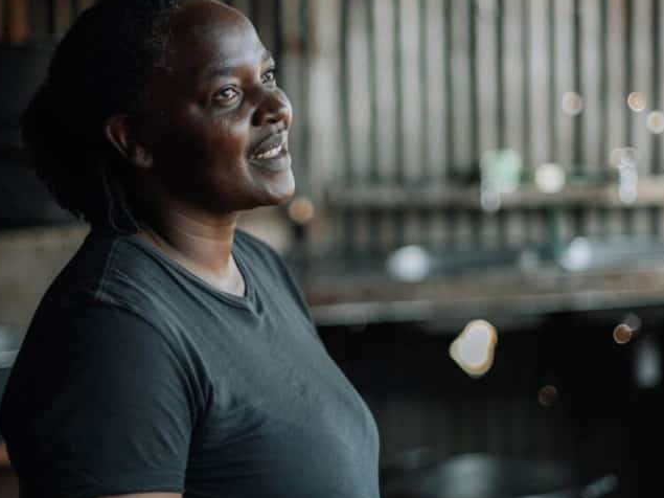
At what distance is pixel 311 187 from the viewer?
474 centimetres

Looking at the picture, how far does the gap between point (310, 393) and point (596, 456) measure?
11.8 feet

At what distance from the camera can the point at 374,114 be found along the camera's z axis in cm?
482

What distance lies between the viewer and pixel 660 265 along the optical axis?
4.14m

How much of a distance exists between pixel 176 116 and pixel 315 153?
333 centimetres

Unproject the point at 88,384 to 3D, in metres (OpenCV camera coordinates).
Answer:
(-0.25, 0.14, 1.19)

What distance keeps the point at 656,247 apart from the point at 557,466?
1.60m

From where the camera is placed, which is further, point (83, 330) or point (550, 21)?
point (550, 21)

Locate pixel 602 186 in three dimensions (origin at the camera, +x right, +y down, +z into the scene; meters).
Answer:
(1.11, -0.25, 4.80)

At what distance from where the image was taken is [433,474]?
3.57 m

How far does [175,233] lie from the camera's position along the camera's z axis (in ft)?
4.83

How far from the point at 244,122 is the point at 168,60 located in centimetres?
12

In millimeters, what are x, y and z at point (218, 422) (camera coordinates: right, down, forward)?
(-127, 192, 1308)

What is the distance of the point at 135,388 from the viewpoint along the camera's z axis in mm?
1211

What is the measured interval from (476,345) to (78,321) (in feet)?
11.7

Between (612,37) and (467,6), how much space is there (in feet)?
2.07

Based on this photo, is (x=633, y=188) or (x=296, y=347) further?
(x=633, y=188)

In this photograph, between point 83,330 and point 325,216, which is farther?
point 325,216

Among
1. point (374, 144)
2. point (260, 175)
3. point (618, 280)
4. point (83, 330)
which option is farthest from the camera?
point (374, 144)

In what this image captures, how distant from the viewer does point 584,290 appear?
13.4 ft

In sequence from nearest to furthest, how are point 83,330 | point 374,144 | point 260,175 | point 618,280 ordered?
point 83,330, point 260,175, point 618,280, point 374,144

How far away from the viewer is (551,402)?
478 centimetres

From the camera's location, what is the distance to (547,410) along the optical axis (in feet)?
15.7
